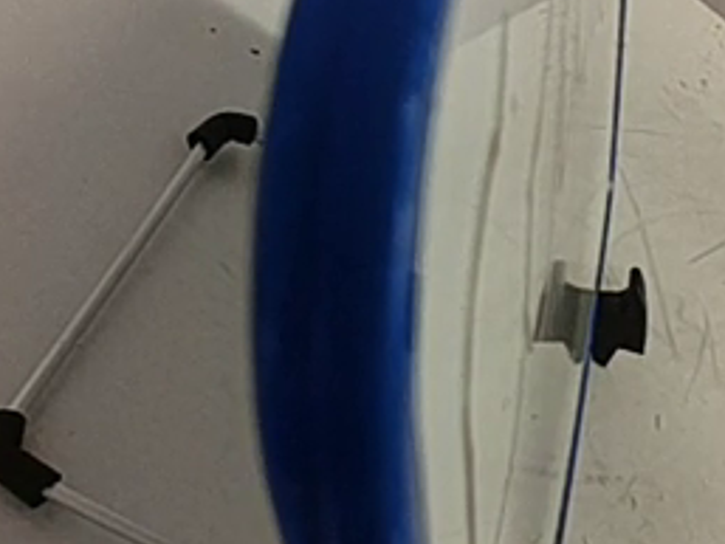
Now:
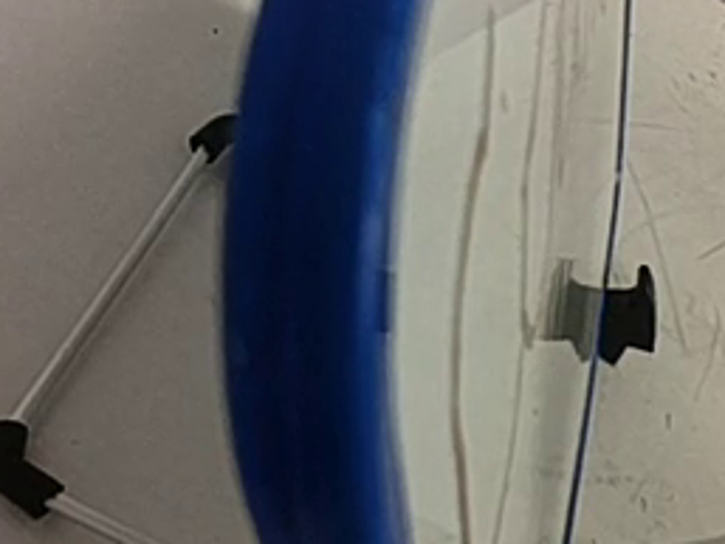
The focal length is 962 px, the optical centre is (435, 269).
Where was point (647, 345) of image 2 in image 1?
[637, 347]
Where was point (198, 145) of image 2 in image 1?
[197, 141]
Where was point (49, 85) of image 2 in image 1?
[47, 81]
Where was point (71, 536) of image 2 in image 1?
[68, 525]
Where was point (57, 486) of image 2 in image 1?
[55, 475]
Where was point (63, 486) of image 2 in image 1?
[60, 475]
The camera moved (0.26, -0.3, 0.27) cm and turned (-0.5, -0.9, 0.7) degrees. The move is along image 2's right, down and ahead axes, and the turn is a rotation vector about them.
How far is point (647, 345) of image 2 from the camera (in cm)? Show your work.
Same point in image 1: (637, 347)
Lens distortion: small
With the camera's turn undone = (637, 347) rotated by (0.5, 0.9, -0.7) degrees = (654, 336)
Disparity in y = 336 − 345 = -9 px, too small to triangulate
Depth ≈ 35.7 cm
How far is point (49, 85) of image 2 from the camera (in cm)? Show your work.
Same point in image 1: (47, 81)
Lens distortion: too large to triangulate
Depth ≈ 31.0 cm
